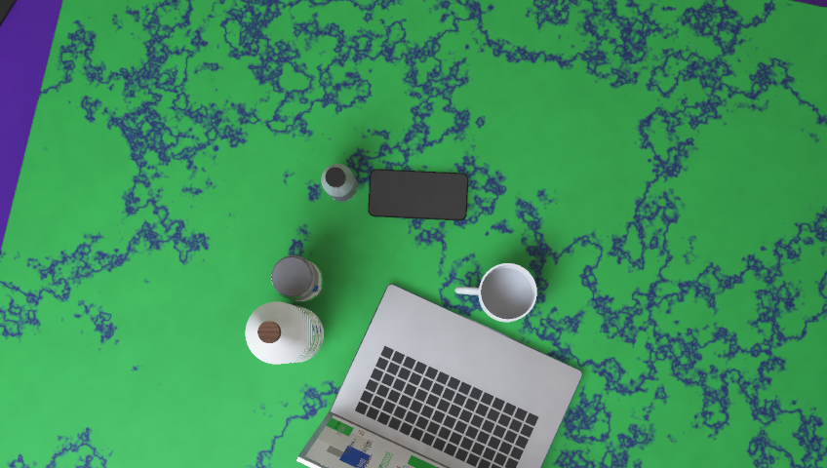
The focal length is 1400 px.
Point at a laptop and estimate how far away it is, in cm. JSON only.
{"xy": [442, 395], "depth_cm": 217.3}
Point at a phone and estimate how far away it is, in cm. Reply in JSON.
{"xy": [417, 194], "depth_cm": 220.4}
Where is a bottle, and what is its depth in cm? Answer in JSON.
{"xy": [284, 333], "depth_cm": 191.9}
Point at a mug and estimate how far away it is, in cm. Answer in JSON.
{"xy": [505, 292], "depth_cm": 219.0}
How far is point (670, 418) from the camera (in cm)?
216.9
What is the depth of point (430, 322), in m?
2.183
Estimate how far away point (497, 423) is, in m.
2.166
